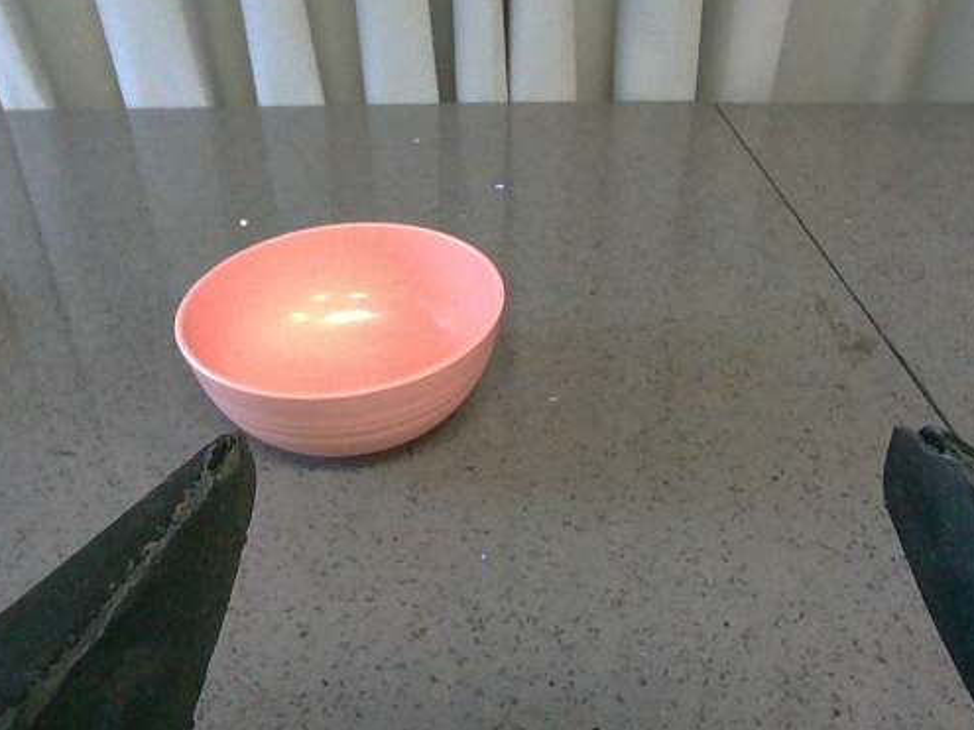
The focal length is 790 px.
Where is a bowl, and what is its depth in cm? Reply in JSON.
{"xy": [335, 337], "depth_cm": 39.9}
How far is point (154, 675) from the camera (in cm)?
7.6
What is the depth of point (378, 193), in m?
0.55
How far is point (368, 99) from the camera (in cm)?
73.6
